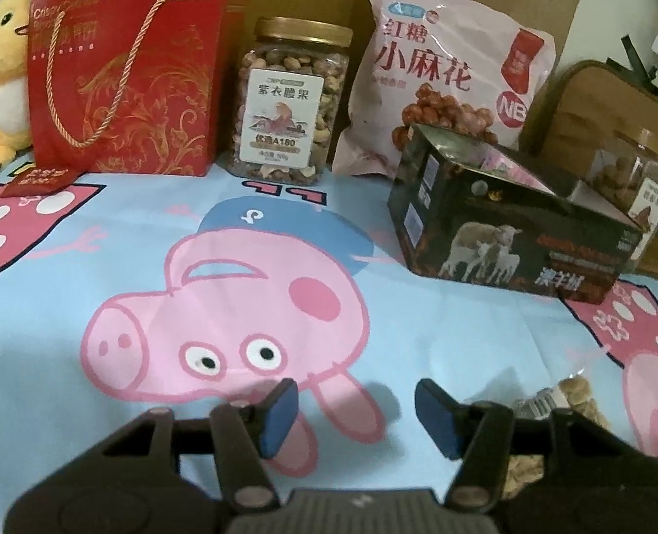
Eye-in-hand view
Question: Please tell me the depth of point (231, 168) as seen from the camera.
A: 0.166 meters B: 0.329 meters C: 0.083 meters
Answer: B: 0.329 meters

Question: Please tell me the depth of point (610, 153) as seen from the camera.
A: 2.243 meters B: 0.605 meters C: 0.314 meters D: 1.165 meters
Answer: C: 0.314 meters

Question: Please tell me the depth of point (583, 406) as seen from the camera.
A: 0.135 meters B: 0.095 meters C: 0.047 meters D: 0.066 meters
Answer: A: 0.135 meters

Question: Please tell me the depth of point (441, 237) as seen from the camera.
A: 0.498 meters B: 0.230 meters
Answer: B: 0.230 meters

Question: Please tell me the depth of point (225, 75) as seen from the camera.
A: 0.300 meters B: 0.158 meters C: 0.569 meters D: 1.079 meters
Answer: A: 0.300 meters

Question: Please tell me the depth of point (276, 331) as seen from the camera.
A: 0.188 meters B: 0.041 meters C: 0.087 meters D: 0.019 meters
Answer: A: 0.188 meters

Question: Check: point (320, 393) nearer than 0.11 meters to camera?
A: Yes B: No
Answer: B: No

